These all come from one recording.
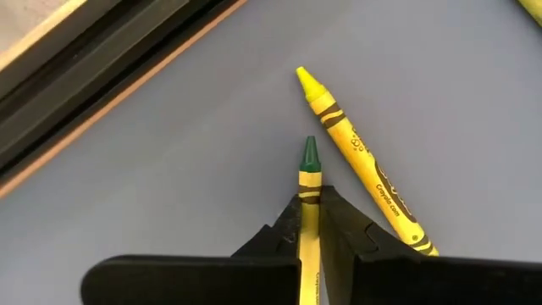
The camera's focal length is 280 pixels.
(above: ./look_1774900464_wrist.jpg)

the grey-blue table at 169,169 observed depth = 3.4 inches.
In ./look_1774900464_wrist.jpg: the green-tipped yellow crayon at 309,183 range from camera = 3.4 inches.
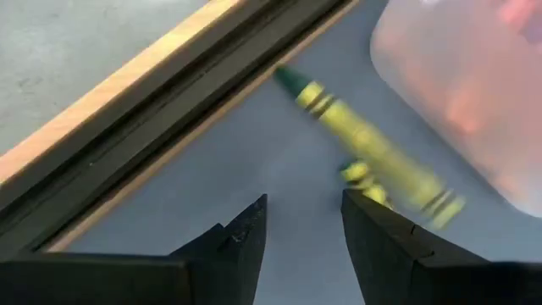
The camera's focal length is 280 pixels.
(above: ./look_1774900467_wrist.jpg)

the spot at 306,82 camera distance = 4.4 inches.
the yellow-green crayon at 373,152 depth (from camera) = 4.4 inches.
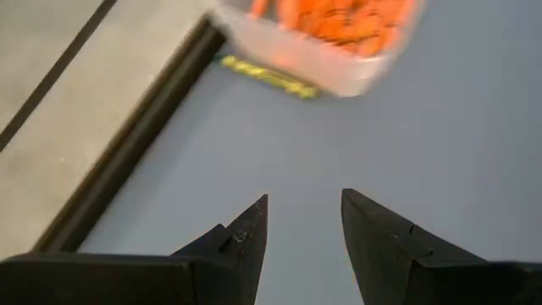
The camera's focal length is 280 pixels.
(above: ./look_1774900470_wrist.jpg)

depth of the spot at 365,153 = 7.9 inches.
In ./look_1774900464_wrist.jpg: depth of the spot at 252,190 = 3.5 inches.
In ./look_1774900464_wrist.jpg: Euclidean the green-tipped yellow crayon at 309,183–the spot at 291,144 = 0.5 inches.
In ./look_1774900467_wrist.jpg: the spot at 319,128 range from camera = 4.4 inches.
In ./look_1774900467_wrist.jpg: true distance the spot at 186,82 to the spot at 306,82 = 1.8 inches.
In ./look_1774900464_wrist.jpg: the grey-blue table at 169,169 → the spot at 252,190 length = 1.1 inches.
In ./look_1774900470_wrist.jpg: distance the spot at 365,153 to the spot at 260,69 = 4.2 inches.
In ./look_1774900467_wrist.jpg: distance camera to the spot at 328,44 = 4.5 inches.
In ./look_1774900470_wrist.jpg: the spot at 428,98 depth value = 8.0 inches.
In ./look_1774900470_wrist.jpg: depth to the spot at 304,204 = 7.8 inches.
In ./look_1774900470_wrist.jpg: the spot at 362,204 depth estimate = 3.4 inches.
